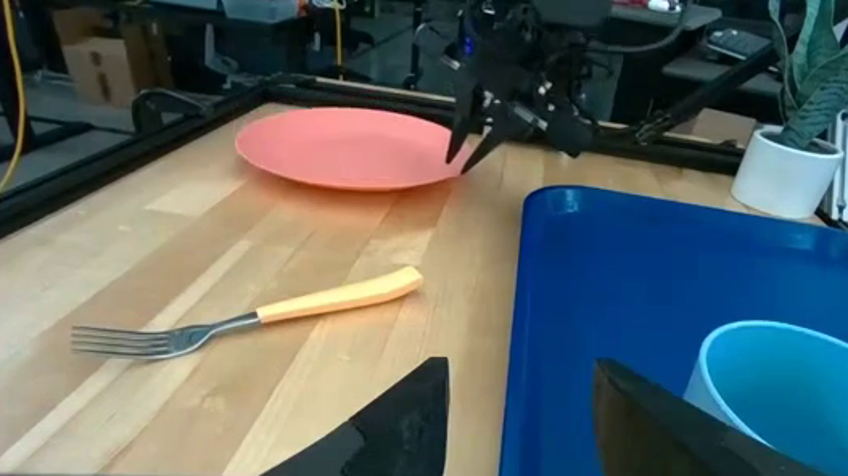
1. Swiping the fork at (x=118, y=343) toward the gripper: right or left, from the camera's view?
Right.
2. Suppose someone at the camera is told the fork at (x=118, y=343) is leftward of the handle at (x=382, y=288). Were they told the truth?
Yes.
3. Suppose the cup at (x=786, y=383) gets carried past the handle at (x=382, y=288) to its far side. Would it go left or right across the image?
Left.
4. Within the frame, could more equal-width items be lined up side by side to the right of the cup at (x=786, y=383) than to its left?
No.
